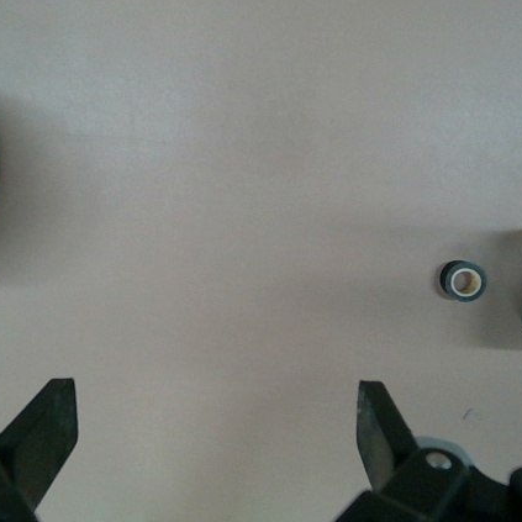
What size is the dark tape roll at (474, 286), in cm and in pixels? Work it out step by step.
Actual size ≈ 5.5 cm
Edges: (442, 270), (482, 290)
Size in pixels = √((482 − 442)² + (290 − 270)²) = 45 px
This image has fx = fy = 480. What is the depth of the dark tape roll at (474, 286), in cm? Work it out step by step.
Depth = focal length × actual size ÷ size in pixels = 480 × 5.5 ÷ 45 = 58.7 cm
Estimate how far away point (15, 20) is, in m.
0.58
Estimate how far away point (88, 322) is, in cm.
63.3
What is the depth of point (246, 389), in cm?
64.6
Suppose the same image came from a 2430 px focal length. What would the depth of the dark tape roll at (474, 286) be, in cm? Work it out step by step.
Depth = focal length × actual size ÷ size in pixels = 2430 × 5.5 ÷ 45 = 297.0 cm
